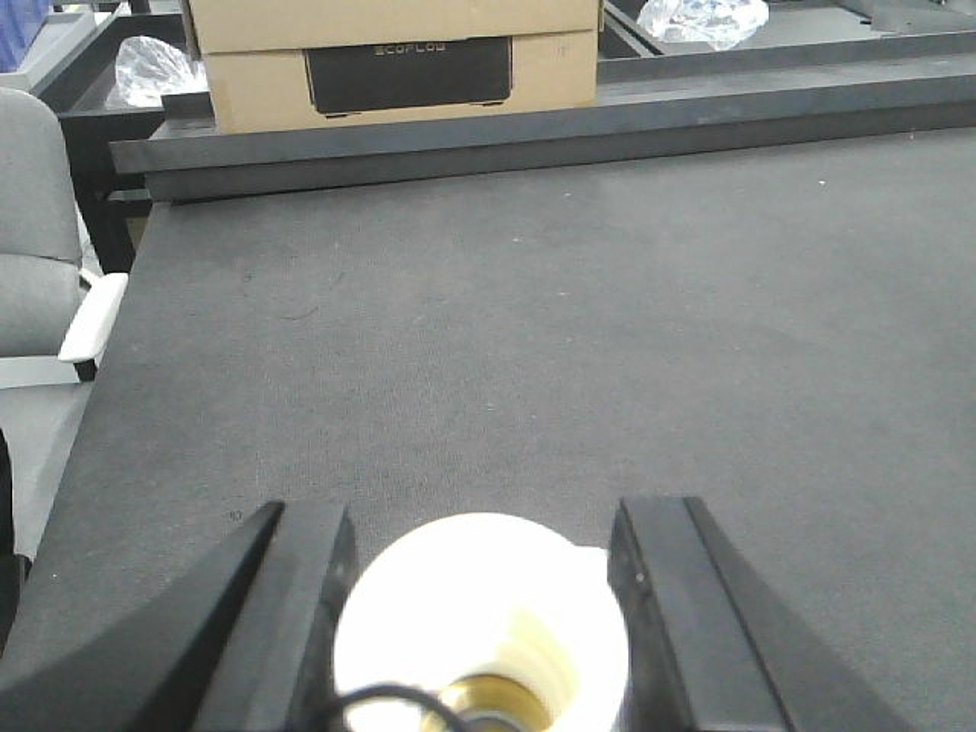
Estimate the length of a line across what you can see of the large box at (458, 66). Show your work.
True size ~ 46.6 cm
Edge pixels: (206, 66), (595, 66)
Apparent size = 595 - 206 = 389 px
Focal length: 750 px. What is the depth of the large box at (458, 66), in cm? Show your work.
Depth = focal length * true size / apparent size = 750 * 46.6 / 389 = 89.8 cm
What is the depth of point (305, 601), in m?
0.089
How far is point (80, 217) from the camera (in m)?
1.434
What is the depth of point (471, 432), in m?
0.602
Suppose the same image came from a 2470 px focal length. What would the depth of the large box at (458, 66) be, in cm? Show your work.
Depth = focal length * true size / apparent size = 2470 * 46.6 / 389 = 295.9 cm
